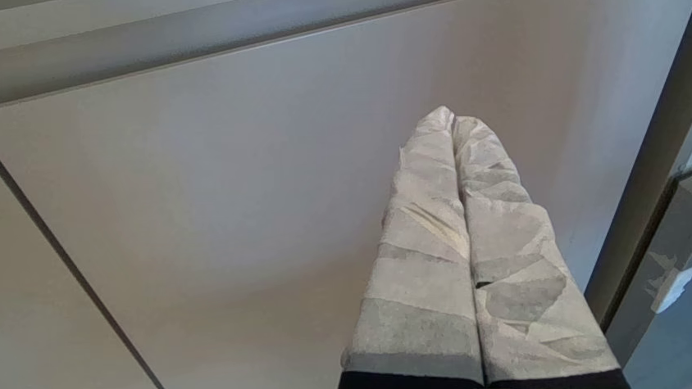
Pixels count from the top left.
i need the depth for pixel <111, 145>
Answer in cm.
33.9 cm

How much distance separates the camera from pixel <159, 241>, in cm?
40.4 cm

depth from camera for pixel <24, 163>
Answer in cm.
32.9 cm

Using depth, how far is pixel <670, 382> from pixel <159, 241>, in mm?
1130 mm

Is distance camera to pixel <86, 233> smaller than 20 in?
yep

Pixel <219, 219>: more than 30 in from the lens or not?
nope

